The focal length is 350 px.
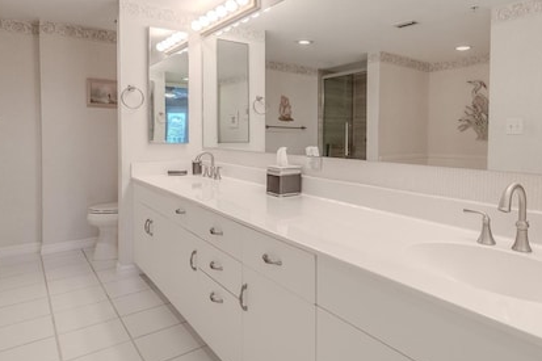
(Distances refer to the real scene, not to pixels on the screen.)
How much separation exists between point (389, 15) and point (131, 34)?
206 centimetres

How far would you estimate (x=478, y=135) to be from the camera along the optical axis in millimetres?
1141

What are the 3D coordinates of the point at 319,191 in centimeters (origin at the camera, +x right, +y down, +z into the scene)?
(26, 5, 179)

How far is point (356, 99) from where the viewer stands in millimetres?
1633

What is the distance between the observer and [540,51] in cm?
94

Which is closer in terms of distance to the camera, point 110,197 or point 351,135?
point 351,135

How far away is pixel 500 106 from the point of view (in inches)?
42.0

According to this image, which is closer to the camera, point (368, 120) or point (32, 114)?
point (368, 120)

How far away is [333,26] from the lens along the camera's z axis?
1738 mm

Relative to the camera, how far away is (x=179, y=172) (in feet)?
9.46

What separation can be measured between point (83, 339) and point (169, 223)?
724 mm

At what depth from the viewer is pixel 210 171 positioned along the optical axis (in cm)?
273

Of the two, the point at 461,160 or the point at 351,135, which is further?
the point at 351,135

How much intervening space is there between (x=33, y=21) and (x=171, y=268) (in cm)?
281

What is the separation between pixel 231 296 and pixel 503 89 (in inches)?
49.6

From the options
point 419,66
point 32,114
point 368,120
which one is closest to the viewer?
point 419,66

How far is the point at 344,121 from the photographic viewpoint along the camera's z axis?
1698mm

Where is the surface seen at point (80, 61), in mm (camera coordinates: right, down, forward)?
(-1791, -1161, 3553)

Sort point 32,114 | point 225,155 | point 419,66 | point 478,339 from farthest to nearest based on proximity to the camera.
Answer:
1. point 32,114
2. point 225,155
3. point 419,66
4. point 478,339

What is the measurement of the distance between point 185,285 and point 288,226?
93cm

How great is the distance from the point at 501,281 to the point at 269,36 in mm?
1800

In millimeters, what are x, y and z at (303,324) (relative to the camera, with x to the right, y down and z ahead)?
(105, 424, 1075)

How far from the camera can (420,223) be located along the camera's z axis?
124cm
